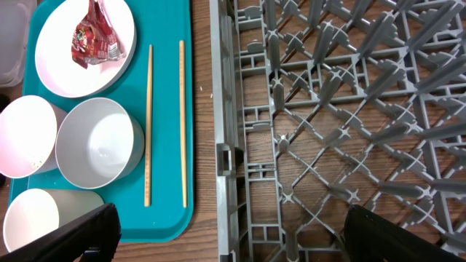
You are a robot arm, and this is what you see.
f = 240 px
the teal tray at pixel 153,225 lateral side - Left
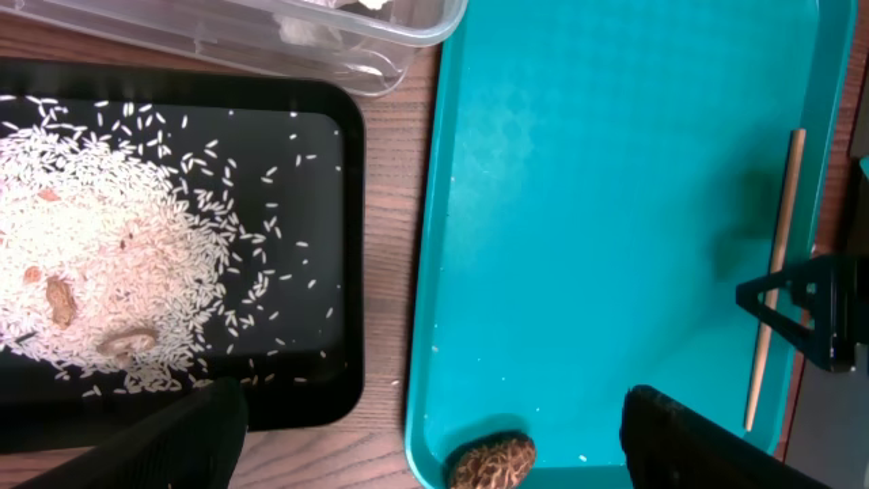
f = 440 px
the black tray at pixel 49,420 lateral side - Left
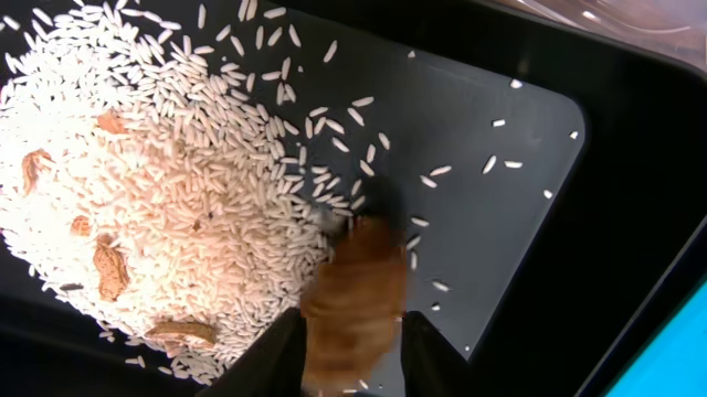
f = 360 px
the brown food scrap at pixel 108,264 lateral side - Left
